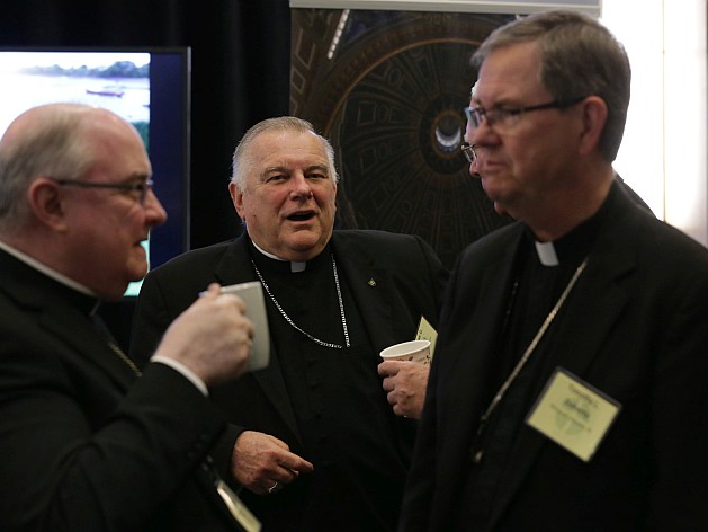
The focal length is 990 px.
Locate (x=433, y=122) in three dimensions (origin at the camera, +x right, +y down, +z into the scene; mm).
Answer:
(363, -651, 4485)

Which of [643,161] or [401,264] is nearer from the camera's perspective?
[401,264]

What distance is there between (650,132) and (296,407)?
2983 millimetres

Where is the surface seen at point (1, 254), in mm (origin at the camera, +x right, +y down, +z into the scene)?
(-592, -20, 1652)

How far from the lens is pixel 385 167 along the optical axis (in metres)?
4.42

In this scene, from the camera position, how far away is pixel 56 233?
165 cm

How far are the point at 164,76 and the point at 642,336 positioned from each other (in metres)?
3.13

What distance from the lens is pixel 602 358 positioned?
1.70 m

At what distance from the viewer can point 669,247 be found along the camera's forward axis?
171cm

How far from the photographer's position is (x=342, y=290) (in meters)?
3.03

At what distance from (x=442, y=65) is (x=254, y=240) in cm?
181

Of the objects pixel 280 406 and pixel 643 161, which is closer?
pixel 280 406

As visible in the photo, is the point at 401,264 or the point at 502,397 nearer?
the point at 502,397

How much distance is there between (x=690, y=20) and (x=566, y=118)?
10.7ft

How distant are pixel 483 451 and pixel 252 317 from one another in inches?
19.5

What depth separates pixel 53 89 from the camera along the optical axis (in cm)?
436

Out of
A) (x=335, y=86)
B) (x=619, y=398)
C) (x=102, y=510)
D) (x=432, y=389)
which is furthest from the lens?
(x=335, y=86)

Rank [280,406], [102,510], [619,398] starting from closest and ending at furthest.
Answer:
[102,510] < [619,398] < [280,406]

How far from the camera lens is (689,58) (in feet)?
15.6

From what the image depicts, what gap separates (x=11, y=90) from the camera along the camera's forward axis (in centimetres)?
434

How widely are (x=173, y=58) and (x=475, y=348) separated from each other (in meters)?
2.83

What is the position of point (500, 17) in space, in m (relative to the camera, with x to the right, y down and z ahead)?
(0.67, -1.14, 4.55)

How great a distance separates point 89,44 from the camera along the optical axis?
467 cm
